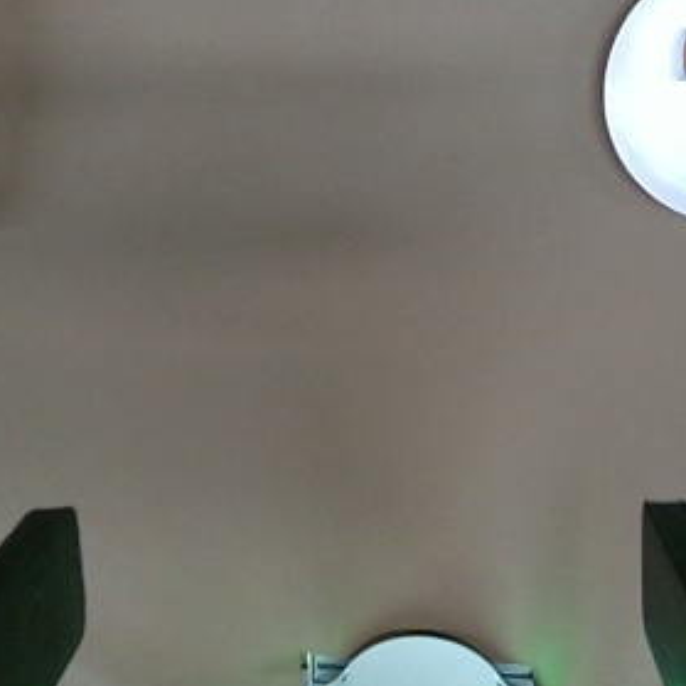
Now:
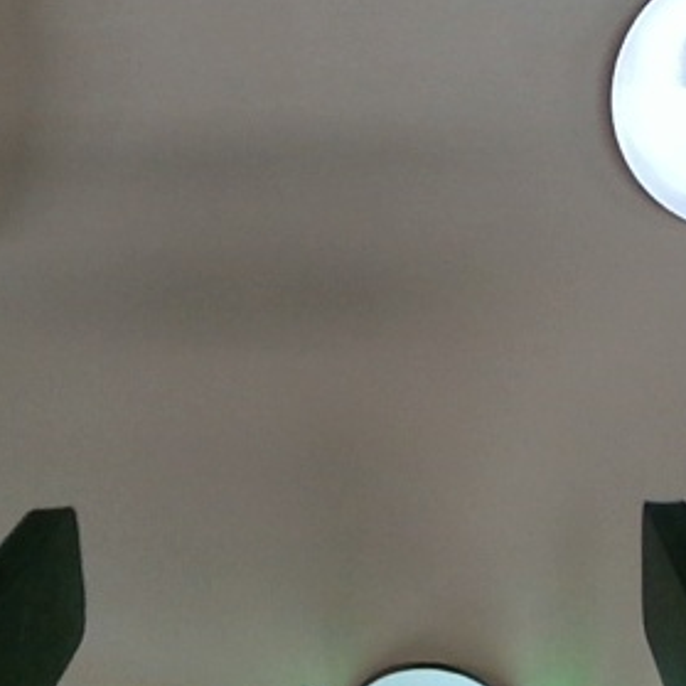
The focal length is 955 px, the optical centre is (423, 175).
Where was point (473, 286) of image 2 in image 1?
[466, 273]
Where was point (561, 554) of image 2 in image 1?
[550, 528]
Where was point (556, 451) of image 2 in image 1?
[546, 431]
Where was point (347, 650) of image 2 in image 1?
[342, 617]
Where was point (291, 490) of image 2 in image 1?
[287, 467]
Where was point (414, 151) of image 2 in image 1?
[408, 141]
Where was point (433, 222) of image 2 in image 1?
[427, 210]
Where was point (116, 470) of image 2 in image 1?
[117, 448]
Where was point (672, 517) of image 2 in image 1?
on the gripper
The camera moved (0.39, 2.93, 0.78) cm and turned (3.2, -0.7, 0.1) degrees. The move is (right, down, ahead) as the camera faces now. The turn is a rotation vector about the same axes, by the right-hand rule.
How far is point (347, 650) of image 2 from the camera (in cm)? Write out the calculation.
Same point in image 1: (342, 617)
Lens distortion: small
Corrected for the turn = (342, 617) rotated by (-3.2, 0.7, -0.1) degrees = (352, 683)
Parallax in y = 683 − 650 = 33 px
Pixels from centre = 683 − 175 = 508 px
Depth = (focal length × move down − pixels from centre × move ahead) / parallax = (955 × 2.93 − 508 × 0.78) / 33 = (2798.15 − 396.24) / 33 = 2401.91 / 33 = 72.8 cm
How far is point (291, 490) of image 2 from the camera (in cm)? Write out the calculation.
Same point in image 1: (287, 467)
Lens distortion: small
Corrected for the turn = (287, 467) rotated by (-3.2, 0.7, -0.1) degrees = (297, 526)
Parallax in y = 526 − 490 = 36 px
Pixels from centre = 526 − 175 = 351 px
Depth = (focal length × move down − pixels from centre × move ahead) / parallax = (955 × 2.93 − 351 × 0.78) / 36 = (2798.15 − 273.78) / 36 = 2524.37 / 36 = 70.1 cm
